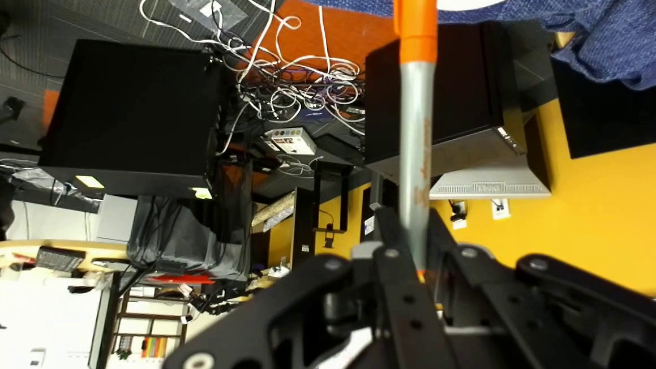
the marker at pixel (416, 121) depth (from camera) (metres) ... 0.13
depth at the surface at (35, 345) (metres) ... 2.84
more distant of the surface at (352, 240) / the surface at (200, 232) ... surface at (352, 240)
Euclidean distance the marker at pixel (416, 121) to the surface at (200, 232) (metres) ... 1.60
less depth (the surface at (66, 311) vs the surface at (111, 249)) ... surface at (111, 249)
